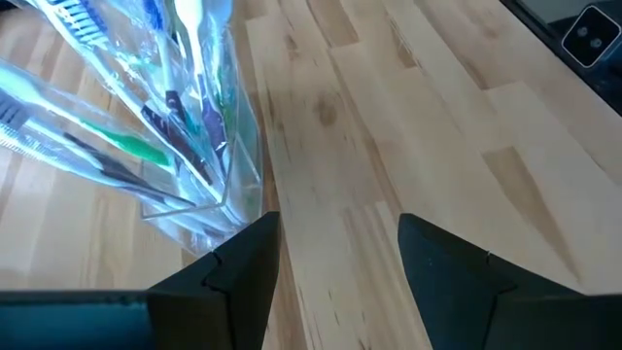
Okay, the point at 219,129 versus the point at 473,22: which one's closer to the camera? The point at 219,129
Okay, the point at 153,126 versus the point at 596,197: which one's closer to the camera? The point at 153,126
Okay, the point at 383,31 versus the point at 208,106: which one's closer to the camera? The point at 208,106
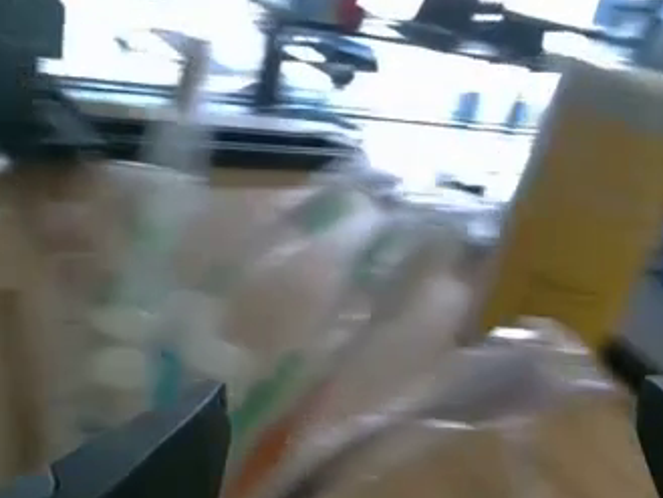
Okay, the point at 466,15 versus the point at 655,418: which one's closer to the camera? The point at 655,418
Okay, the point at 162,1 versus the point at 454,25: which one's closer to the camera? The point at 162,1
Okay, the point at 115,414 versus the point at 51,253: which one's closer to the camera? The point at 115,414
